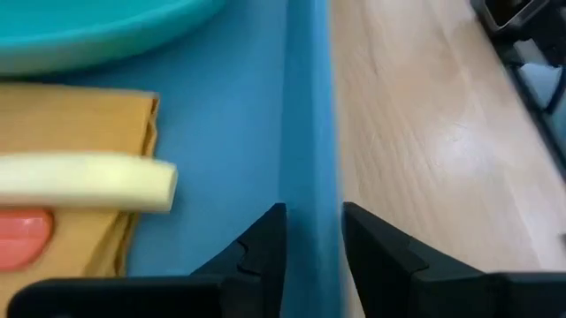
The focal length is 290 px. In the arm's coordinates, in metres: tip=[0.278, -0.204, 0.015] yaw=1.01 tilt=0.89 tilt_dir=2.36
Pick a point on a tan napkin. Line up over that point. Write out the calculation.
Tan napkin: pixel (57, 118)
Going straight down, the gripper lands at: (311, 211)
Error right in the picture ≈ -0.103 m
Error up in the picture ≈ 0.034 m
Picture right, in the arm's axes = (cos(yaw), sin(yaw)) = (cos(1.01), sin(1.01)) = (0.532, 0.847)
Picture up, in the arm's axes = (-sin(yaw), cos(yaw)) = (-0.847, 0.532)
Move = error right * picture right + error up * picture up = -0.103 * (0.532, 0.847) + 0.034 * (-0.847, 0.532) = (-0.084, -0.069) m
New position = tip + move = (0.278, -0.204) + (-0.084, -0.069) = (0.194, -0.273) m
Distance to move = sqrt((-0.084)^2 + (-0.069)^2) = 0.109 m
Already lined up (within 0.02 m)? 0.109 >= 0.02, so no
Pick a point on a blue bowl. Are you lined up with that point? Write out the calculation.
Blue bowl: pixel (73, 45)
Going straight down, the gripper lands at: (311, 211)
Error right in the picture ≈ -0.098 m
Error up in the picture ≈ 0.056 m
Picture right, in the arm's axes = (cos(yaw), sin(yaw)) = (cos(1.01), sin(1.01)) = (0.532, 0.847)
Picture up, in the arm's axes = (-sin(yaw), cos(yaw)) = (-0.847, 0.532)
Move = error right * picture right + error up * picture up = -0.098 * (0.532, 0.847) + 0.056 * (-0.847, 0.532) = (-0.100, -0.053) m
New position = tip + move = (0.278, -0.204) + (-0.100, -0.053) = (0.178, -0.257) m
Distance to move = sqrt((-0.100)^2 + (-0.053)^2) = 0.113 m
Lined up (within 0.02 m)? 0.113 >= 0.02, so no
